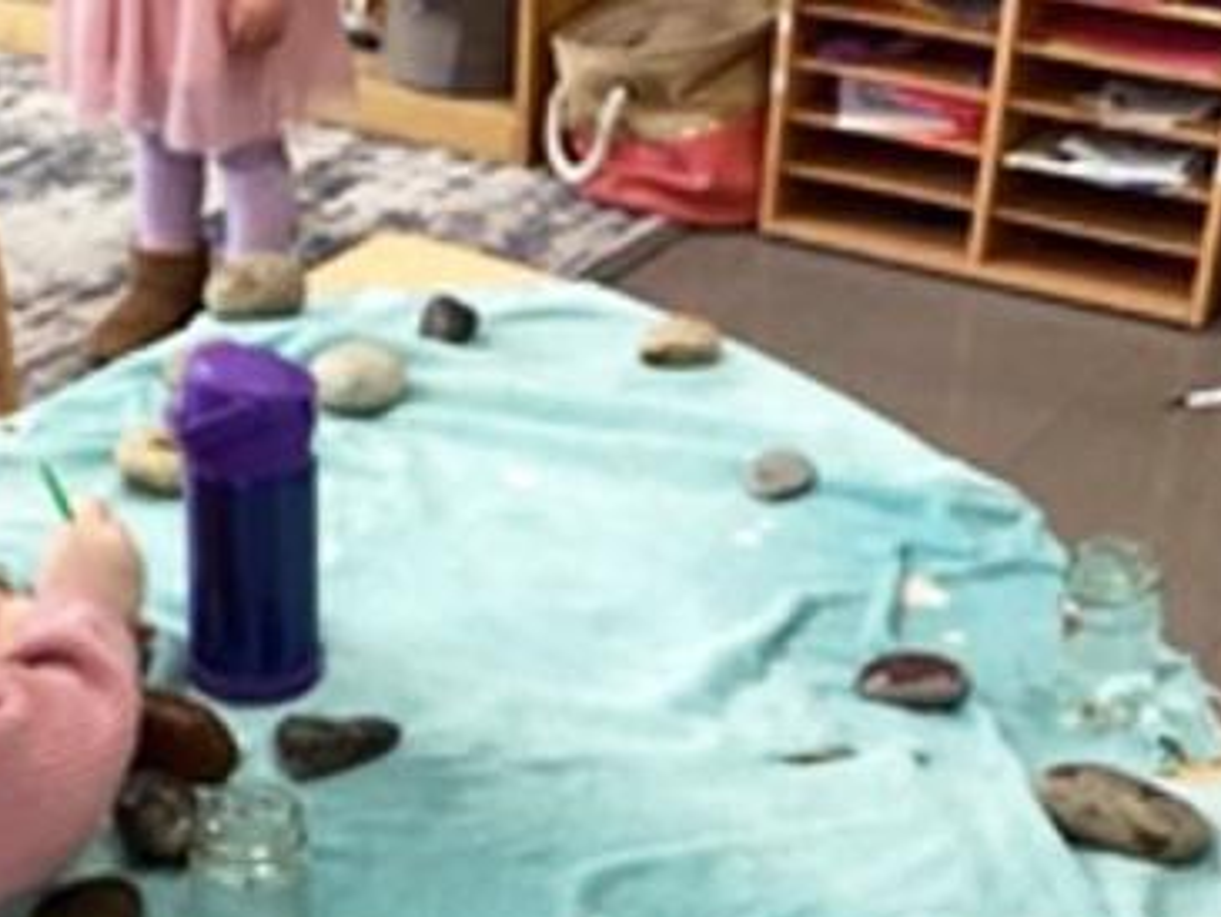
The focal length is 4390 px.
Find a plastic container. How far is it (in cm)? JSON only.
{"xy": [249, 523], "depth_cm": 201.1}
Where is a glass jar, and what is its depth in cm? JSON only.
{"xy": [1108, 630], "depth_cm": 208.6}
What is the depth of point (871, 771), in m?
1.984
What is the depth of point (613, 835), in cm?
193.9
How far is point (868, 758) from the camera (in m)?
1.997
